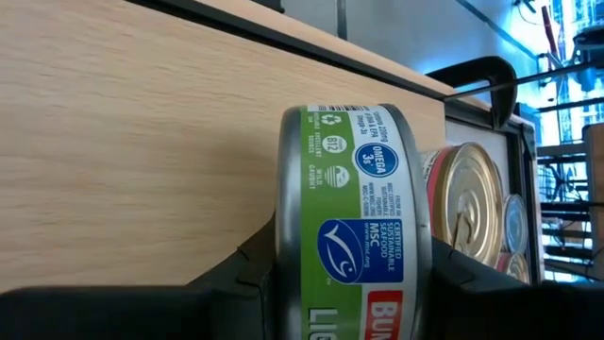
the depth at pixel (153, 240)?
Answer:
around 10.7 centimetres
Along the viewing direction, how far away is the gold-topped can located at (467, 212)?
Answer:
around 18.1 centimetres
the camera and the green-labelled can located at (354, 217) less than 3 centimetres apart? (Y/N)
Answer:
N
What distance is the labelled wall located at (358, 161) from the camera at?
Answer:
around 7.2 centimetres
i need the depth for pixel (139, 173)
Answer:
around 10.5 centimetres
Which one is less deep in the scene, pixel (181, 178) or pixel (71, 267)?
Answer:
pixel (71, 267)
